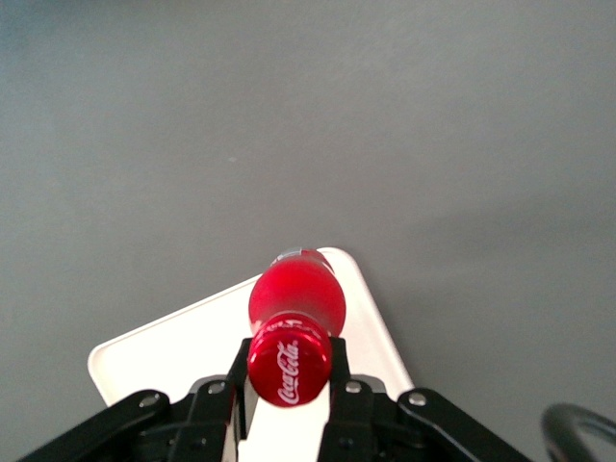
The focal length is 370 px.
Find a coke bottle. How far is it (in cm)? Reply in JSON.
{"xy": [281, 344], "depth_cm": 12.4}
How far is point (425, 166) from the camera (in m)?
0.402
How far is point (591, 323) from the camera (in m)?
0.402
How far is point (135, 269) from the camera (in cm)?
46.3
